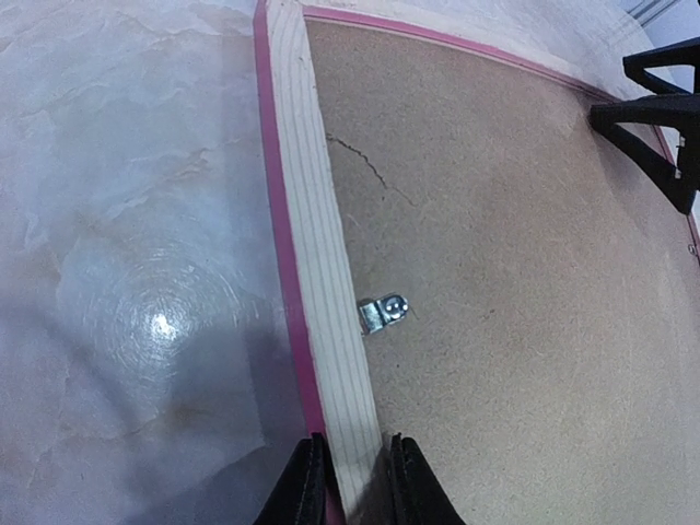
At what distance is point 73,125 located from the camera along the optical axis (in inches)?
3.85

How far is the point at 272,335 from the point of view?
4.23 inches

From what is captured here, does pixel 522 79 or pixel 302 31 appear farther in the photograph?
pixel 522 79

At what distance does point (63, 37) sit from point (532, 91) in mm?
226

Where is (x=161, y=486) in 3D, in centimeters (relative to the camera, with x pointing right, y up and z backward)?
(-5.2, -6.1, -8.4)

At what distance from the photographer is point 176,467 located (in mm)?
88

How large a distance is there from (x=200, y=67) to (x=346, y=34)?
63 millimetres

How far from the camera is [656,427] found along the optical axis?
156mm

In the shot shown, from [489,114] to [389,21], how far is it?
0.205ft

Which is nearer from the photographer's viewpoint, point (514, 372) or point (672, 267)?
point (514, 372)

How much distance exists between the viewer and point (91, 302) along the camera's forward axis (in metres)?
0.090

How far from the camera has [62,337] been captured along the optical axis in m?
0.084

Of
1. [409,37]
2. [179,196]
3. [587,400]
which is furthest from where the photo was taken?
[409,37]

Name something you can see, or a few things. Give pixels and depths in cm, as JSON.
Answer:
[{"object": "small metal turn clip", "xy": [384, 314], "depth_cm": 11.2}]

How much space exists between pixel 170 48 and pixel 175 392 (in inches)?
4.65

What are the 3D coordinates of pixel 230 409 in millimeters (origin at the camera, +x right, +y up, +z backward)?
(-33, -40, -97)

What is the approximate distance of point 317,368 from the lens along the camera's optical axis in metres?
0.094

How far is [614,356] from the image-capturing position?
151mm
